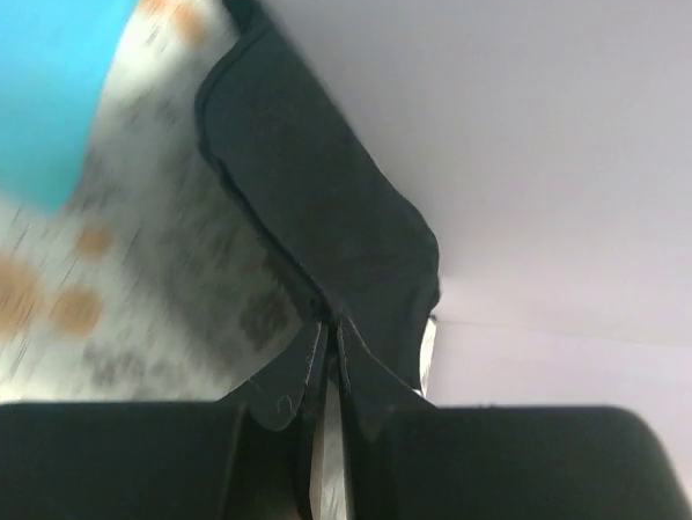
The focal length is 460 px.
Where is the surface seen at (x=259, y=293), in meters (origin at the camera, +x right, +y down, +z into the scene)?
(-0.074, 0.029, 0.388)

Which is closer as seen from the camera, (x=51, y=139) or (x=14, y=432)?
(x=14, y=432)

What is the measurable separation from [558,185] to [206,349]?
392 mm

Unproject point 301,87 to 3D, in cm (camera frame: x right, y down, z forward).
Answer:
(-3.6, -13.8, 36.4)

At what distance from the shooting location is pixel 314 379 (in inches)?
3.61

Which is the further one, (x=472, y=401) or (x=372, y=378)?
(x=472, y=401)

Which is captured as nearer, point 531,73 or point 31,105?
point 31,105

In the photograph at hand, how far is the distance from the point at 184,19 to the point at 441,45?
188 mm

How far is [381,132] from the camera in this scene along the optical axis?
0.461 m

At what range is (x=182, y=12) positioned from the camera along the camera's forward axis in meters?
0.296

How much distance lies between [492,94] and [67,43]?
0.314 m

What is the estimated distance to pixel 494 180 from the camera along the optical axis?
1.637 feet

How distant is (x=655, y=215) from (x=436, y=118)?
28.0cm

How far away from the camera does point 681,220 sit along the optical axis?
19.77 inches

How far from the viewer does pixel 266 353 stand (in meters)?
0.402

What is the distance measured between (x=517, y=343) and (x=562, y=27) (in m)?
0.754

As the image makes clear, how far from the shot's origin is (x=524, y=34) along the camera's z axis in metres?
0.331

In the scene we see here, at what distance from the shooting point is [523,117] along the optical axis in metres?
0.407

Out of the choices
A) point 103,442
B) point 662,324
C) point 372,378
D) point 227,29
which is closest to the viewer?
point 103,442

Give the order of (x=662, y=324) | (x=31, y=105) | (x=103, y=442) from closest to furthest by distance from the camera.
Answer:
(x=103, y=442), (x=31, y=105), (x=662, y=324)

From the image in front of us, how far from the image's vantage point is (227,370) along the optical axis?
353 millimetres

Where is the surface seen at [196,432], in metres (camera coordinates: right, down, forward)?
(-0.011, 0.012, 0.032)

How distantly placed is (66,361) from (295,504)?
223 mm
